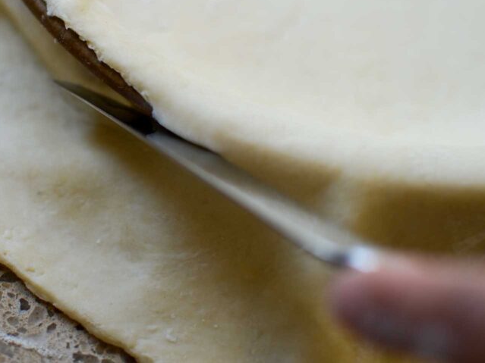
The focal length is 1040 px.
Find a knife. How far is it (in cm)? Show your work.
Location: (237, 185)
Edge pixels: (57, 80), (374, 267)
Span in pixels = √((374 - 57)² + (267 - 80)²) = 368 px
Physical span ≈ 8.5 cm
Depth = focal length · physical span / span in pixels = 1040 · 8.5 / 368 = 24.0 cm
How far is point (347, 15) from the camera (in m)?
0.29
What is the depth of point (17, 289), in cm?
27.0
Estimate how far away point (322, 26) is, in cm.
28.8
